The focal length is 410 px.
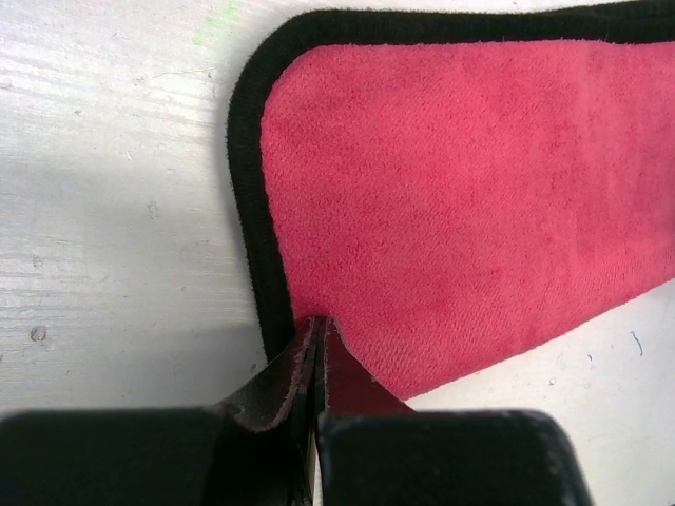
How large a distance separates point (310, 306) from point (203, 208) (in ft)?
0.161

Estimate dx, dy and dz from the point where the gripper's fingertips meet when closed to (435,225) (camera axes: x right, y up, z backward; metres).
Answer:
(0.043, 0.036, -0.009)

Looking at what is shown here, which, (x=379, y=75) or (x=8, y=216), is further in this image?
(x=379, y=75)

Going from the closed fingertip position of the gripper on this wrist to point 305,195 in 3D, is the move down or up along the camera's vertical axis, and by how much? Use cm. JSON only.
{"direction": "up", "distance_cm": 4.5}

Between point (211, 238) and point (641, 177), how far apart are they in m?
0.199

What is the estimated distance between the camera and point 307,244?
0.463 ft

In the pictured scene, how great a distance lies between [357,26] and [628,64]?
133 mm

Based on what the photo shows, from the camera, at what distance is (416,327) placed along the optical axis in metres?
0.159

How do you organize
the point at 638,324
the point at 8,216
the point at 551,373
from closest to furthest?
the point at 8,216
the point at 551,373
the point at 638,324

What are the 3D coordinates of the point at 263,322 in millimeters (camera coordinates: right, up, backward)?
(-27, -22, -138)

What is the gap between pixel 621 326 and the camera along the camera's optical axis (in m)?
0.234

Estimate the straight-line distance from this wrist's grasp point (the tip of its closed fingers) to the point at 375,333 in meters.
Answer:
0.022

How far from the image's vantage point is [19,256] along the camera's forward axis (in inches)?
4.31

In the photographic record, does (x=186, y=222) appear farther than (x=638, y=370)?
No

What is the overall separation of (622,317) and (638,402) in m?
0.068

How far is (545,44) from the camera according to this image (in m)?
0.164

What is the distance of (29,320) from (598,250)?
0.728 feet

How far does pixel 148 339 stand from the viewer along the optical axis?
127mm

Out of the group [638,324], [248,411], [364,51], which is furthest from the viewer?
[638,324]

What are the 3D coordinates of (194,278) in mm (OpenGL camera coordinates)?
(-47, -7, -130)

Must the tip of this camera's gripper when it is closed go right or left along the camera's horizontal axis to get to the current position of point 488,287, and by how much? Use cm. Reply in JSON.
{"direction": "right", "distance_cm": 6.8}

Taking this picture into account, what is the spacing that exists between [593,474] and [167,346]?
26.4cm

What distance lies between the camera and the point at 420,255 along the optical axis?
0.514 feet

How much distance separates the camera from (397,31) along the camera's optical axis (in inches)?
5.50

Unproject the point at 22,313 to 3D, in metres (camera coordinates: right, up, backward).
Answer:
(-0.089, -0.016, -0.112)

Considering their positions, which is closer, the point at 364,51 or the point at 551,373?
the point at 364,51

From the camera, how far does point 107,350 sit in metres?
0.123
